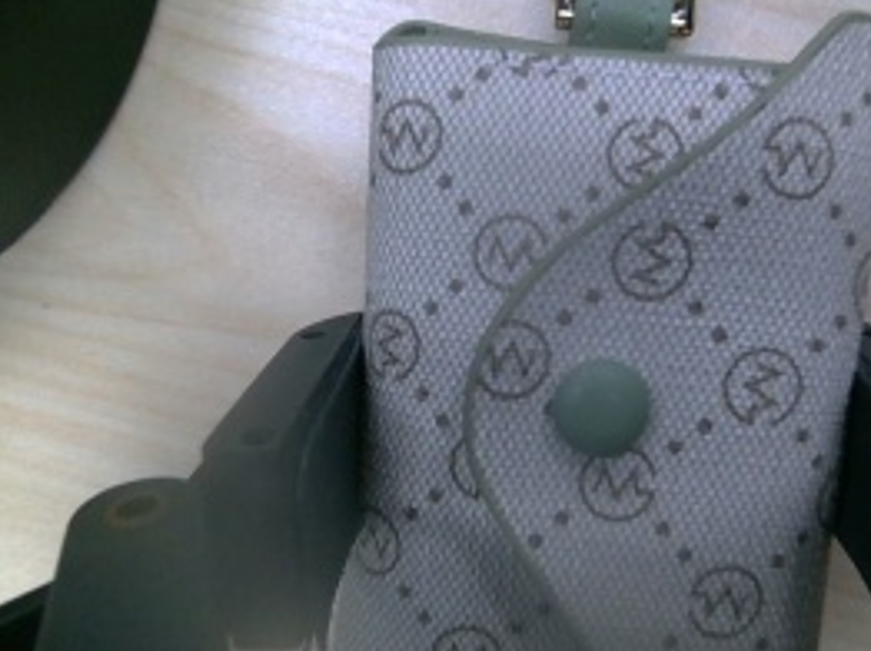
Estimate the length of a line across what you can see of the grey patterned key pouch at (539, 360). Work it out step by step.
Real size ≈ 4.8 cm
Endpoints: (368, 348), (848, 383)
Apparent size = √((848 - 368)² + (383 - 348)²) = 481 px
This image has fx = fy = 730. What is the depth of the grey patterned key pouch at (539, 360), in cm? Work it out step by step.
Depth = focal length × real size / apparent size = 730 × 4.8 / 481 = 7.3 cm
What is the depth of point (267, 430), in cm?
6.6
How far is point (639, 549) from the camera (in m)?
0.069
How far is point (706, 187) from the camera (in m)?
0.066
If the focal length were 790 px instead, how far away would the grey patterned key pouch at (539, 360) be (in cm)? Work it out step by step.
Depth = focal length × real size / apparent size = 790 × 4.8 / 481 = 7.9 cm
